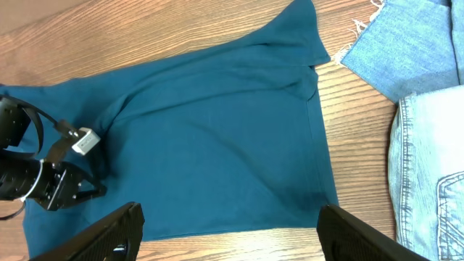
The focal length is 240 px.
Only counting the approach direction, the plain mid-blue garment at pixel <204, 117> is forward of the fingertip plane by 32.8 centimeters.
With respect to the fingers, the plain mid-blue garment at pixel <204, 117> is located on the left.
